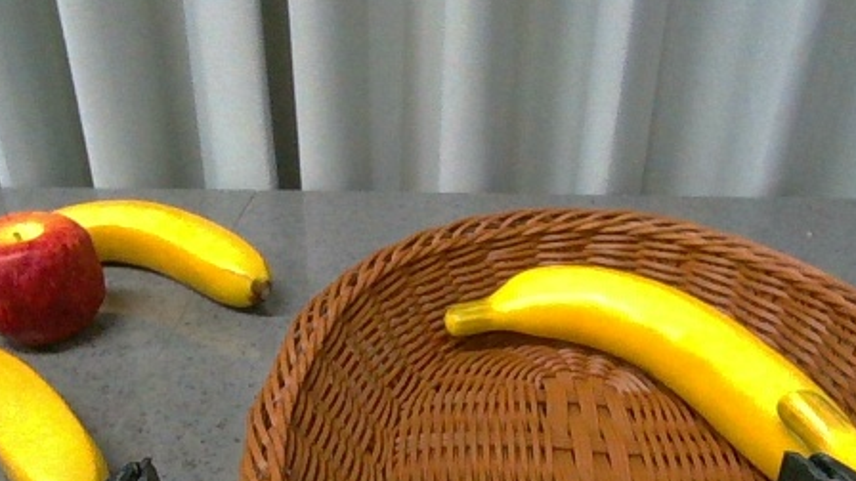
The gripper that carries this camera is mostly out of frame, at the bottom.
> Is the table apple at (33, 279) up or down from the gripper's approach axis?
down
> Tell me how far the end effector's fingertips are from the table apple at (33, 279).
34.0 cm
